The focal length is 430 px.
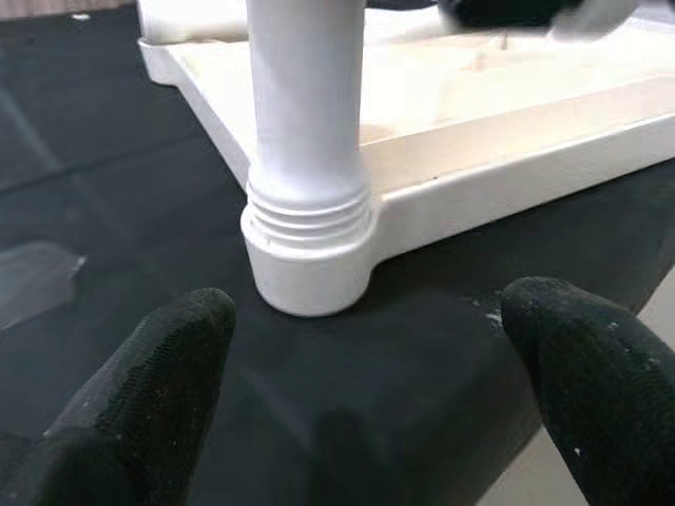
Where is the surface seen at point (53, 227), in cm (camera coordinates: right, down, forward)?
(-16.2, -1.3, 24.2)

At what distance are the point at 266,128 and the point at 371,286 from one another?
0.092 meters

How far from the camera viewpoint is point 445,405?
16.1 centimetres

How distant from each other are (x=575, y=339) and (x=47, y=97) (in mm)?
466

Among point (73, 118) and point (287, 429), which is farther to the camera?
point (73, 118)

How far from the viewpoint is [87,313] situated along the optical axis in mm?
193

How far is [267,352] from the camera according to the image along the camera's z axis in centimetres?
17.7

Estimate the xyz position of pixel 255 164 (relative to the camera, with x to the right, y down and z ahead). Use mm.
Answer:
(-32, -32, 161)

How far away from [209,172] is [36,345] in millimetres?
147

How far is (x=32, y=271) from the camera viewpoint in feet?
0.702

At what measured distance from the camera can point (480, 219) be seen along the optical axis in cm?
23.2

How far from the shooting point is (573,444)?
0.245 feet

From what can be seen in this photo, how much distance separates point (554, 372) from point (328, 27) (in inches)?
4.22

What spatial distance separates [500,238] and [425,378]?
0.100 meters

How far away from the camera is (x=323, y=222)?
0.519ft

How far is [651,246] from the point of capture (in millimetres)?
233

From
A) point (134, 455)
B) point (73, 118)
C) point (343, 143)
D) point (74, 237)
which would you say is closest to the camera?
point (134, 455)

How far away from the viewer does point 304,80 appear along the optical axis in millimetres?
132

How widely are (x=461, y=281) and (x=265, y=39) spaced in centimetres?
13.7

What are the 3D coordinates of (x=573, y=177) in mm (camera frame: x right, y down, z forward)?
(135, -43, 250)

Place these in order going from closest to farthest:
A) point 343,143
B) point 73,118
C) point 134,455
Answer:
point 134,455 → point 343,143 → point 73,118

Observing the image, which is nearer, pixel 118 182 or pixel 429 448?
pixel 429 448

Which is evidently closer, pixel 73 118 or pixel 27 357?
pixel 27 357
